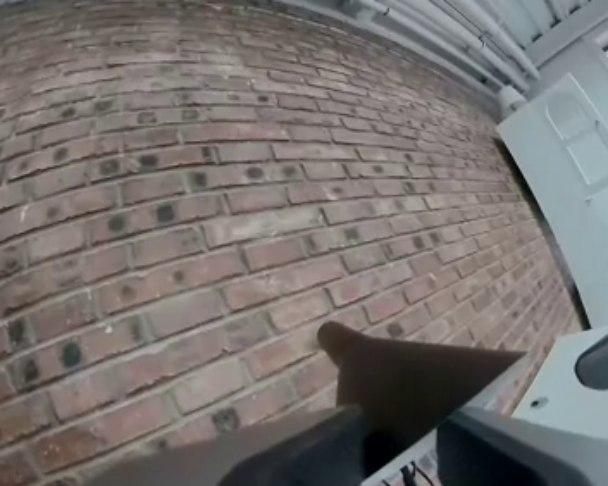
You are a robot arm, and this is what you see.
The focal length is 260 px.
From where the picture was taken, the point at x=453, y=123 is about 113.8 cm away.
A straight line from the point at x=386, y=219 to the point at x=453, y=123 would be 91.0 cm long.
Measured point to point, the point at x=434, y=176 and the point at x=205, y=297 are 79.9 cm apart.
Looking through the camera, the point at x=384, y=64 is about 109.8 cm away.
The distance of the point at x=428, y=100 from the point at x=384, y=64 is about 26.7 cm.
